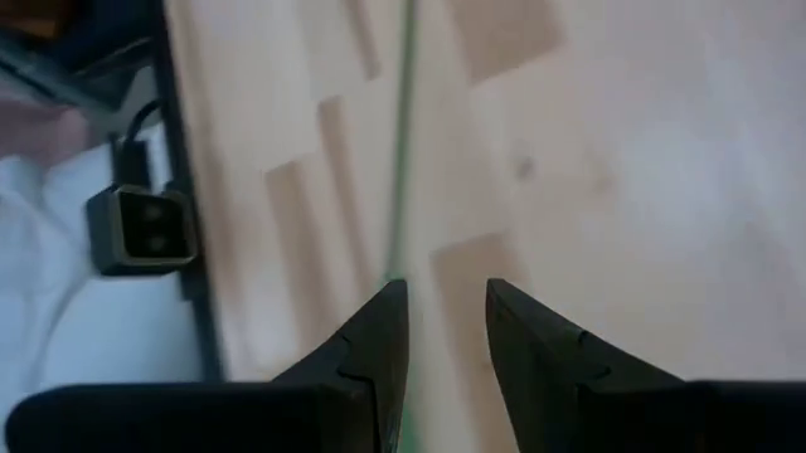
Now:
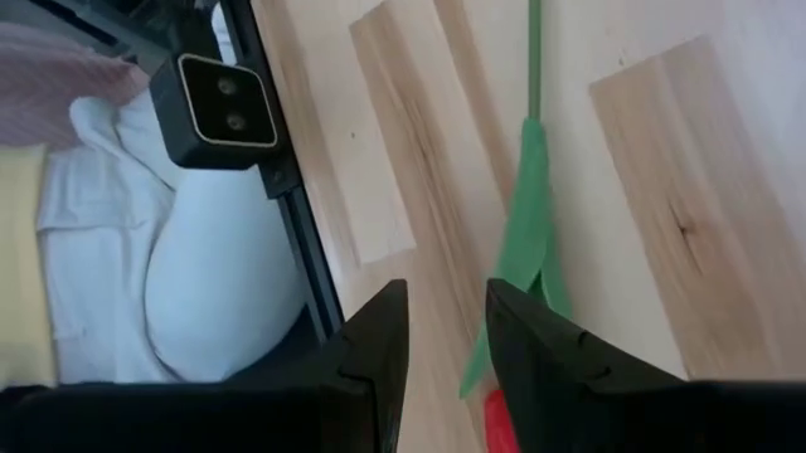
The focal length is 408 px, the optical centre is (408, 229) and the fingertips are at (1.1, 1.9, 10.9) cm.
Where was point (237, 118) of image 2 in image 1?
[159, 240]
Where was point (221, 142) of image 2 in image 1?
[142, 259]
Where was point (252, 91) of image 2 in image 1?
[174, 215]
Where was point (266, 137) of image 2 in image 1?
[183, 253]
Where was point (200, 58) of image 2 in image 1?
[134, 191]
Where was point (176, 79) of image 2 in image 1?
[112, 207]
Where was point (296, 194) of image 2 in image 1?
[206, 299]
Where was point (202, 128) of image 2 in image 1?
[127, 248]
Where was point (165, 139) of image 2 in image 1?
[93, 254]
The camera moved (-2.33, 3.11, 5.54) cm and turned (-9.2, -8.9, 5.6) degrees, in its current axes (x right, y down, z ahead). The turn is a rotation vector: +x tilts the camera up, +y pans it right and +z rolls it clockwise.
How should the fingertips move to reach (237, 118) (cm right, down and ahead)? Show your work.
In image 1: (159, 240)
Lens distortion: small
Corrected for the turn = (159, 240) rotated by (9.2, 8.9, -5.6) degrees = (237, 195)
Parallax in y = 195 - 118 = 77 px
Pixels from centre = 195 - 229 = -34 px
Depth = (focal length * move down - pixels from centre * move ahead) / parallax = (408 * 3.11 - (-34) * 5.54) / 77 = (1268.88 - (-188.36)) / 77 = 1457.24 / 77 = 18.9 cm
Right of the camera = (x - centre x) * depth / focal length = (237 - 408) * 18.9 / 408 = -7.9 cm
Down from the camera = (y - centre y) * depth / focal length = (118 - 229) * 18.9 / 408 = -5.1 cm
From the fingertips = (right, down, depth) - fingertips = (-7.9, -5.1, 18.9) - (1.1, 1.9, 10.9) = (-9.0, -7.0, 8.0) cm
Between the fingers? no
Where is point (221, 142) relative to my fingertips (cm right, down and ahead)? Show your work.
In image 1: (142, 259)
Lens distortion: small
Corrected for the turn = (142, 259) rotated by (9.2, 8.9, -5.6) degrees = (226, 214)
Parallax in y = 214 - 142 = 72 px
Pixels from centre = 214 - 229 = -15 px
Depth = (focal length * move down - pixels from centre * move ahead) / parallax = (408 * 3.11 - (-15) * 5.54) / 72 = (1268.88 - (-83.1)) / 72 = 1351.98 / 72 = 18.8 cm
Right of the camera = (x - centre x) * depth / focal length = (221 - 408) * 18.8 / 408 = -8.6 cm
Down from the camera = (y - centre y) * depth / focal length = (142 - 229) * 18.8 / 408 = -4.0 cm
From the fingertips = (right, down, depth) - fingertips = (-8.6, -4.0, 18.8) - (1.1, 1.9, 10.9) = (-9.7, -5.9, 7.9) cm
Between the fingers? no
